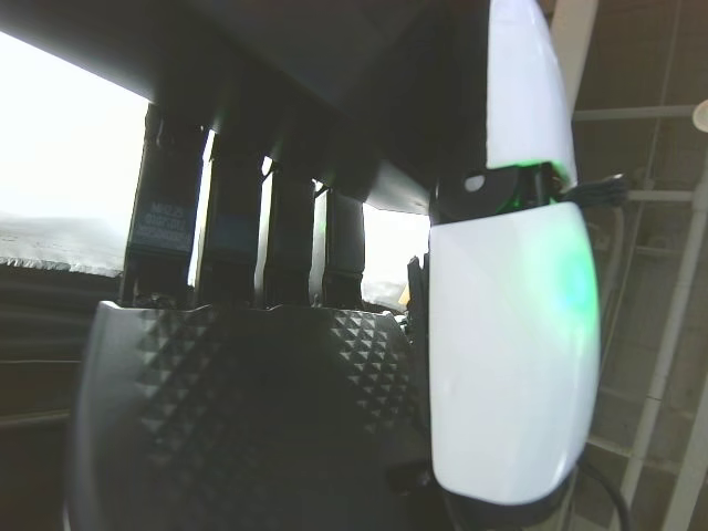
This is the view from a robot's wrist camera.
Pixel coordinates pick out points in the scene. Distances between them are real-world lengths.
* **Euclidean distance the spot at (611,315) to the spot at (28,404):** 280.9 cm
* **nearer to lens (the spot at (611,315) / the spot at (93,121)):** the spot at (93,121)
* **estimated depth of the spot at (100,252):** 33.0 cm
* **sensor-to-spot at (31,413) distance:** 41.1 cm
